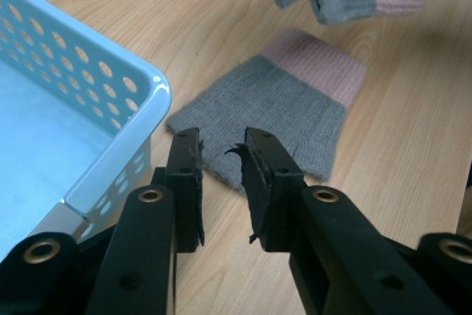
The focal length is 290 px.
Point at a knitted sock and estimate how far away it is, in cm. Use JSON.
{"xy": [285, 95], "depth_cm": 21.8}
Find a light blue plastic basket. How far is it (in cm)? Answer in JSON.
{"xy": [26, 154], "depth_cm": 18.4}
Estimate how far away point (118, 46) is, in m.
0.126
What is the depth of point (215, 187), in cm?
19.2
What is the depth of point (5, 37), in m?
0.175
